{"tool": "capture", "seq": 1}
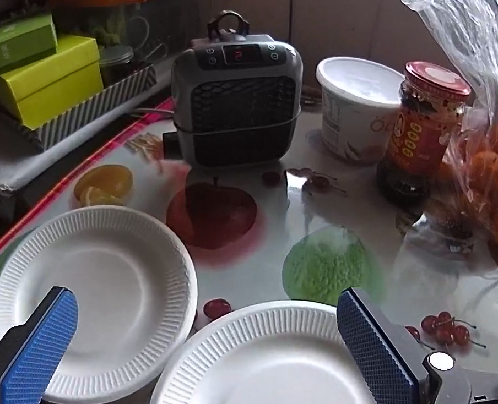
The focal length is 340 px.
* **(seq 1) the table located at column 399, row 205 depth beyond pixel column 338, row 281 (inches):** 2.4
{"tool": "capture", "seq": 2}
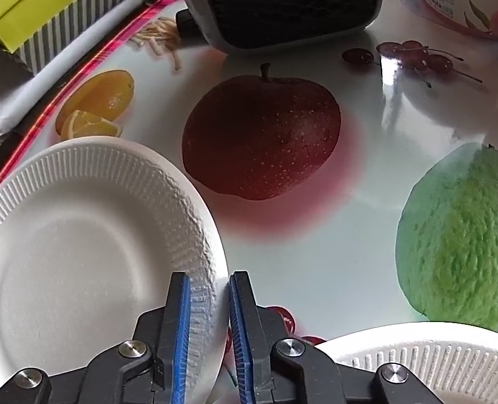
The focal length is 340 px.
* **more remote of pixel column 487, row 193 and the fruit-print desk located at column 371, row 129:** fruit-print desk located at column 371, row 129
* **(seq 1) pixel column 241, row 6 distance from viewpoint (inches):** 21.9
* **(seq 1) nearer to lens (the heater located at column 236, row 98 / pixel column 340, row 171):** heater located at column 236, row 98
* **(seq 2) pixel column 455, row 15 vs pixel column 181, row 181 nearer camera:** pixel column 181, row 181
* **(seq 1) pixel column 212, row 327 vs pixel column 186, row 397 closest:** pixel column 186, row 397
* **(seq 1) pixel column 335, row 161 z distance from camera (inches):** 14.7
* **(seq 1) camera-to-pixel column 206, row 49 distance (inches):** 10.3
